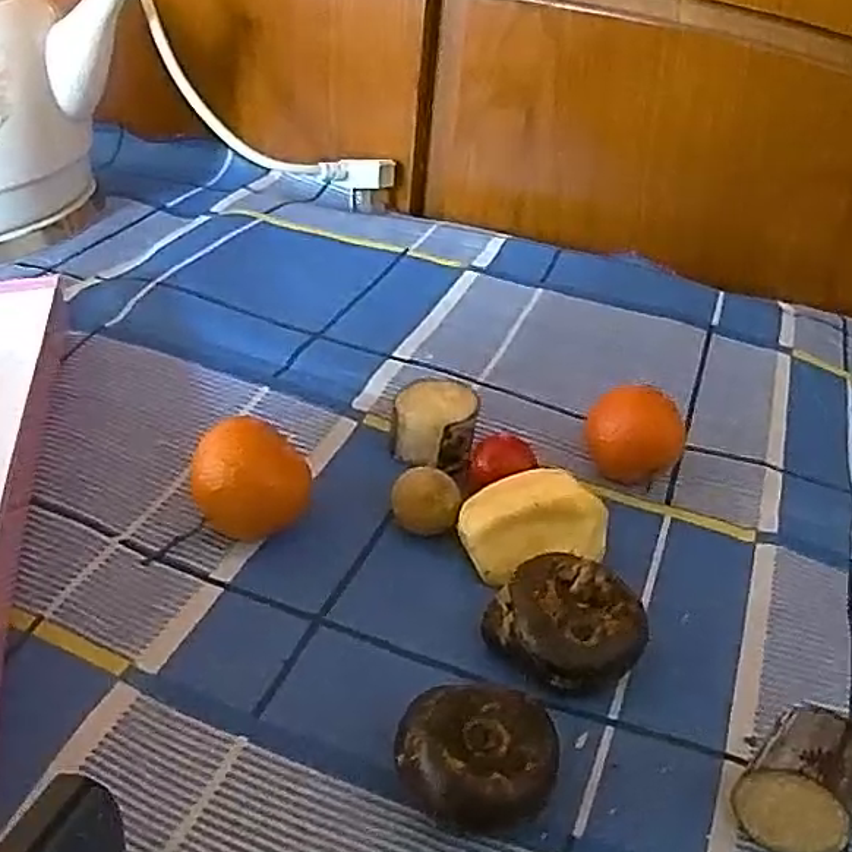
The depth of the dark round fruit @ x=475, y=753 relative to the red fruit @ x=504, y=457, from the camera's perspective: closer.
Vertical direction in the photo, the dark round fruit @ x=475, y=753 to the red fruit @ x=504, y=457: up.
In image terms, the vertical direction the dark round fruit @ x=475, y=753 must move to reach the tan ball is up.
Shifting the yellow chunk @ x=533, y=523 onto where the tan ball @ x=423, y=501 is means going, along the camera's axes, 0.04 m left, 0.01 m up and 0.01 m forward.
